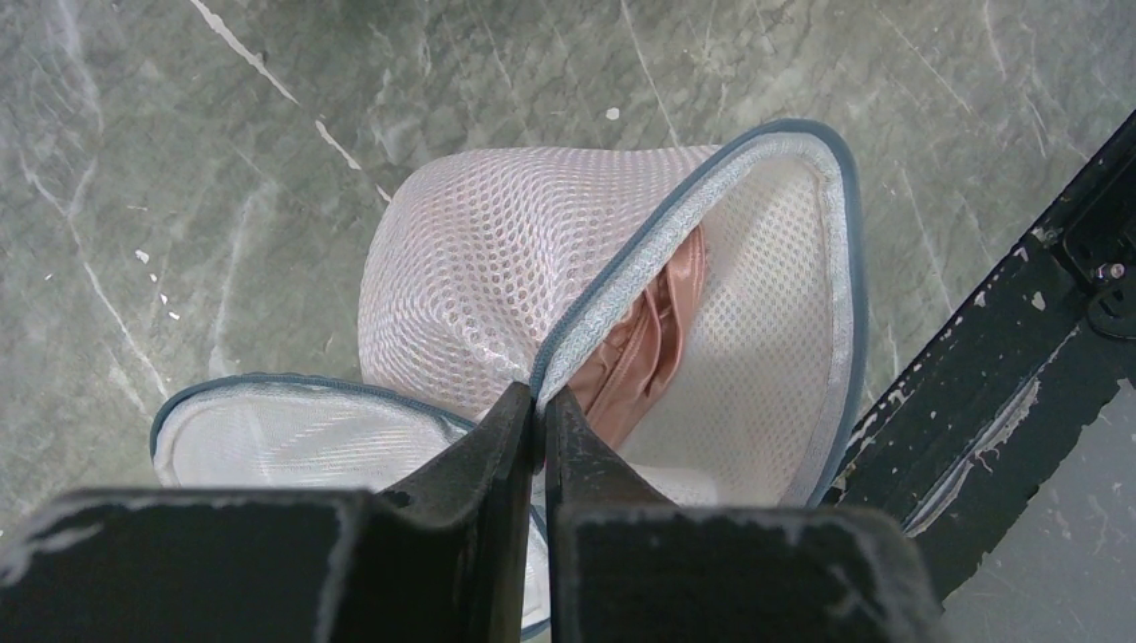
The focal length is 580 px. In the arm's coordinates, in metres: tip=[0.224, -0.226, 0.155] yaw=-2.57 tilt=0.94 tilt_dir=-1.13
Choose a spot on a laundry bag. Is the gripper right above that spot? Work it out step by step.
Laundry bag: pixel (691, 369)
Where the gripper would land: (502, 371)
Gap right in the picture ≈ 0.077 m
Gap up in the picture ≈ 0.003 m
Picture right, in the arm's axes = (cos(yaw), sin(yaw)) = (cos(-2.57), sin(-2.57)) = (-0.841, -0.541)
Picture up, in the arm's axes = (-sin(yaw), cos(yaw)) = (0.541, -0.841)
Move = gap right × picture right + gap up × picture up = 0.077 × (-0.841, -0.541) + 0.003 × (0.541, -0.841) = (-0.063, -0.044) m
Goal = tip + move = (0.224, -0.226) + (-0.063, -0.044) = (0.161, -0.270) m
Distance to move = √((-0.063)² + (-0.044)²) = 0.077 m
Lined up (within 0.02 m)? 0.077 ≥ 0.02, so no
